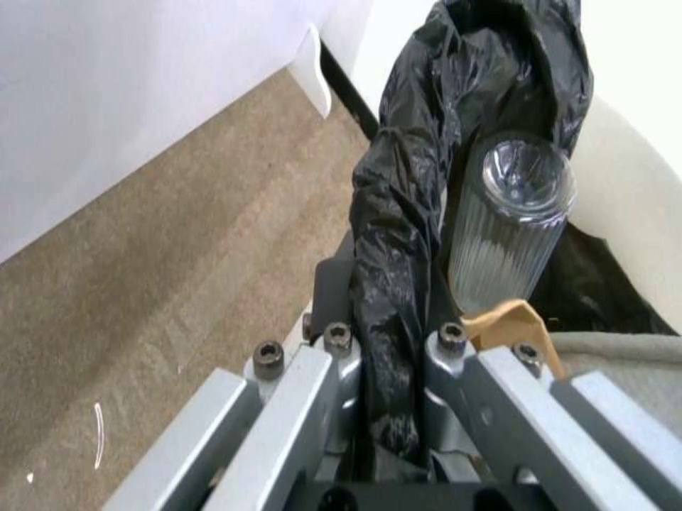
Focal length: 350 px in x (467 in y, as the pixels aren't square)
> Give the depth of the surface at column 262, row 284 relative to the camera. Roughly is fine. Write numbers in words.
Six hundred thirteen millimetres.
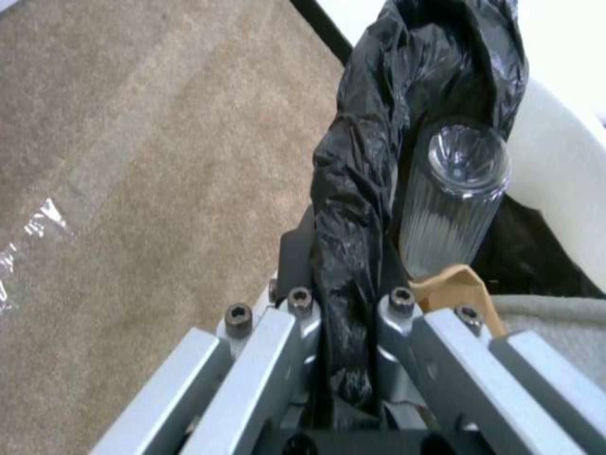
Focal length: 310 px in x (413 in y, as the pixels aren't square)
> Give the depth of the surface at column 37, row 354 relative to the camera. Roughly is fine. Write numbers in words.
Three hundred fifty-four millimetres.
